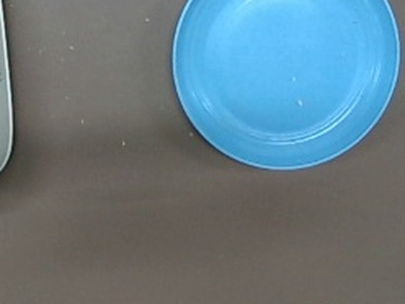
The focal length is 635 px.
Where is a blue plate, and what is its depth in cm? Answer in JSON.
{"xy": [288, 56], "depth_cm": 56.5}
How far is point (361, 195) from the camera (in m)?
0.589
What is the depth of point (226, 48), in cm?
56.1
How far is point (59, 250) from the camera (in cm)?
59.6
